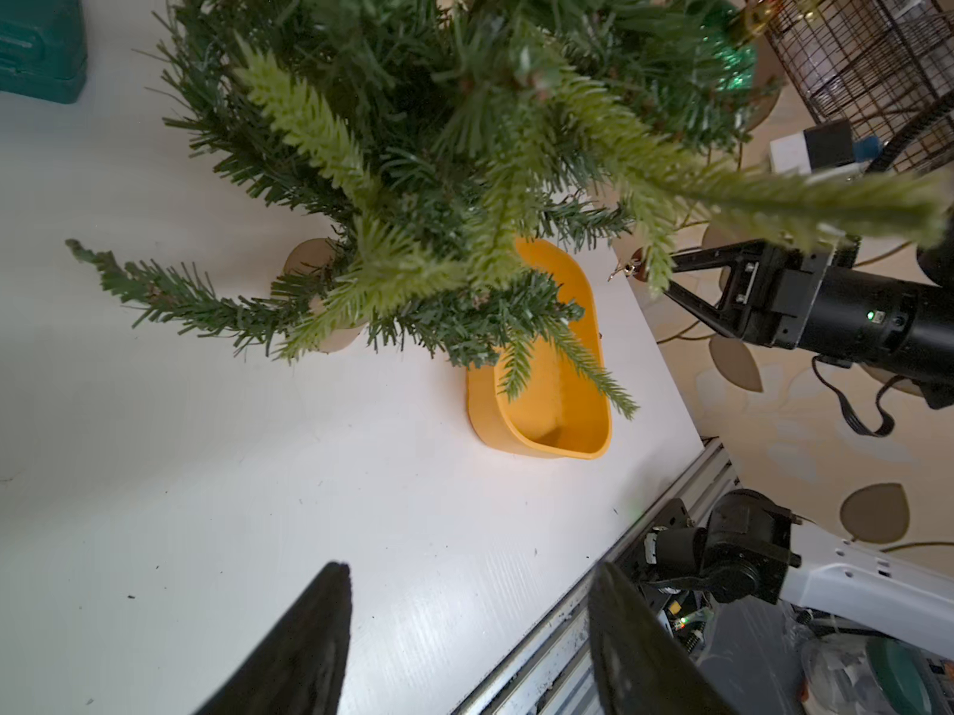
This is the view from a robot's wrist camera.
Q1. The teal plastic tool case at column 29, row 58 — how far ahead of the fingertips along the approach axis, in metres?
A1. around 0.245 m

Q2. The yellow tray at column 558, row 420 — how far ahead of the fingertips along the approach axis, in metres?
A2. around 0.333 m

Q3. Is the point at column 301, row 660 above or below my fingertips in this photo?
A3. below

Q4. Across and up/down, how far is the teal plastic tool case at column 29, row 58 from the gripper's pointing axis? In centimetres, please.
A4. 28.2 cm to the left / 13.3 cm up

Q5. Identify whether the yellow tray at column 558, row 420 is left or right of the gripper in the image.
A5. right

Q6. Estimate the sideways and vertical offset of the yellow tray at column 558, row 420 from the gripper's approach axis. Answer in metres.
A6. 0.104 m to the right / 0.193 m down

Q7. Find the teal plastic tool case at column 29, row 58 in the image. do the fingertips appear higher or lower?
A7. lower

